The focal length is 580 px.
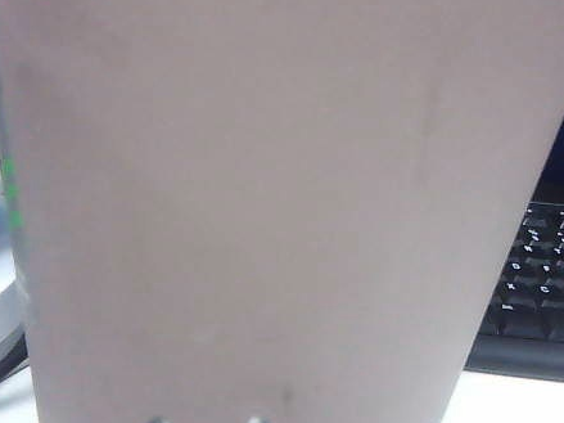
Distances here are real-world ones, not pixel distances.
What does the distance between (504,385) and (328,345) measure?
0.170m

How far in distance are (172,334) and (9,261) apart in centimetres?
23.7

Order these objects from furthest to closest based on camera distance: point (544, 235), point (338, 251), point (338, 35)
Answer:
point (544, 235) > point (338, 251) > point (338, 35)

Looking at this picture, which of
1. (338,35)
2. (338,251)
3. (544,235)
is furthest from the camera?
(544,235)

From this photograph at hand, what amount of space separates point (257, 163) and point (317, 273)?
0.030 m

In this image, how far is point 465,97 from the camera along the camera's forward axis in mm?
115

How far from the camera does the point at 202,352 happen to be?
5.62 inches

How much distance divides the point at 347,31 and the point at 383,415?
0.109 metres

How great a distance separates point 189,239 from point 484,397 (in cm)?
19.5

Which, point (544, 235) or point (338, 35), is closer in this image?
point (338, 35)

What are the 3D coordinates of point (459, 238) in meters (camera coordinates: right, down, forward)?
(0.042, 0.006, 0.139)

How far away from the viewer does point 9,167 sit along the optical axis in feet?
0.481

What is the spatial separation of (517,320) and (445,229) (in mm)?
179

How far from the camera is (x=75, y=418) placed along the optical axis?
170 millimetres

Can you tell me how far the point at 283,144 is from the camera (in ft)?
0.376

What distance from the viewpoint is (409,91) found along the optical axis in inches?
4.39

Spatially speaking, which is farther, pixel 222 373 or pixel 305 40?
pixel 222 373

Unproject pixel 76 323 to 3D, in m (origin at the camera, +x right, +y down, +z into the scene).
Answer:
(-0.053, 0.029, 0.152)

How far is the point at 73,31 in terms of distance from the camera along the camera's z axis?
112 mm

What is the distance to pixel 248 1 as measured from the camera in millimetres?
102

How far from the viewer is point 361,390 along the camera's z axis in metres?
0.154

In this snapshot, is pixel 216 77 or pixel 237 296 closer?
pixel 216 77

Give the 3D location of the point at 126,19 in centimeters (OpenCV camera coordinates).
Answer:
(-2.9, -3.6, 10.7)
